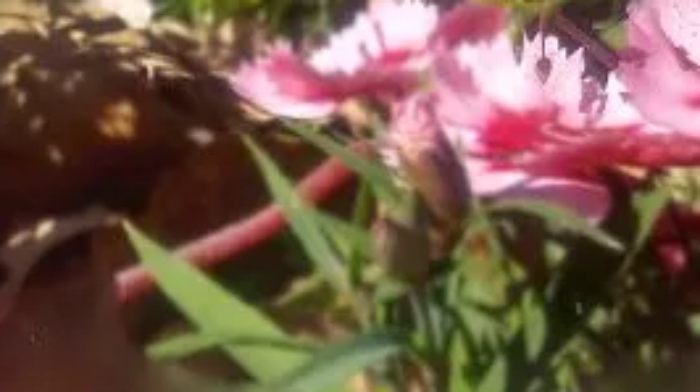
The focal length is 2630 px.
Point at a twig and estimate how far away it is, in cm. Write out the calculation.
Location: (240, 230)
Edges: (117, 295), (351, 172)
Apparent span = √((351 − 117)² + (295 − 172)²) = 264 px
Physical span ≈ 2.2 cm
Distance from the camera = focal length × physical span / apparent span = 2630 × 2.2 / 264 = 21.9 cm
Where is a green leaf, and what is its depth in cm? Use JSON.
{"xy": [230, 322], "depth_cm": 19.8}
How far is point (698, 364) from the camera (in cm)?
20.5
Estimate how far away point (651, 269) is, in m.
0.209
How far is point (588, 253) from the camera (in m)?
0.206
